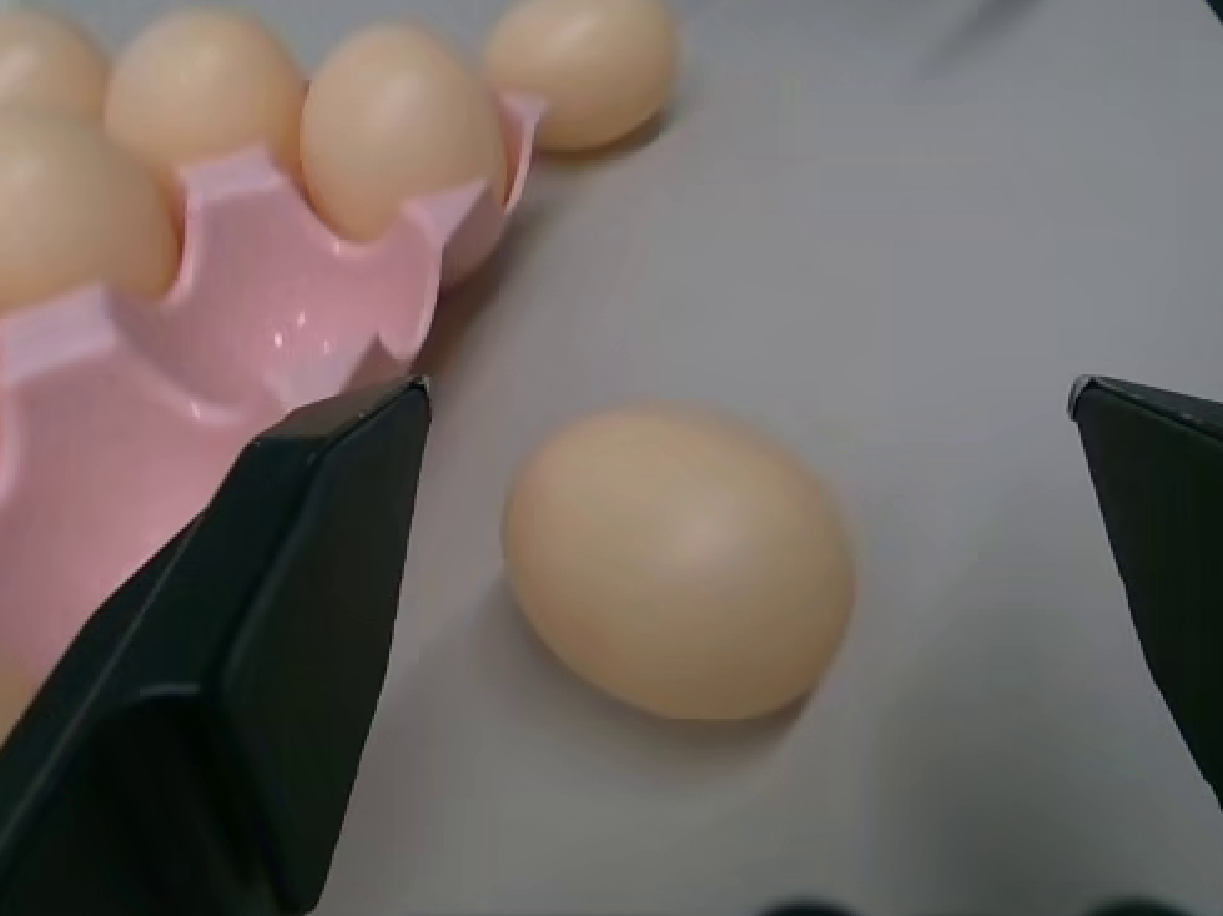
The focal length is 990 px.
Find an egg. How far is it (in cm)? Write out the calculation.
Location: (677, 560)
Opposite edges: (507, 564), (852, 564)
Size in pixels = 852 - 507 = 345 px
Actual size ≈ 4.3 cm
Depth = focal length * actual size / size in pixels = 990 * 4.3 / 345 = 12.3 cm
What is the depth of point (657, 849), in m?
0.119
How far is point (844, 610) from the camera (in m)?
0.122
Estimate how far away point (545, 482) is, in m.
0.125
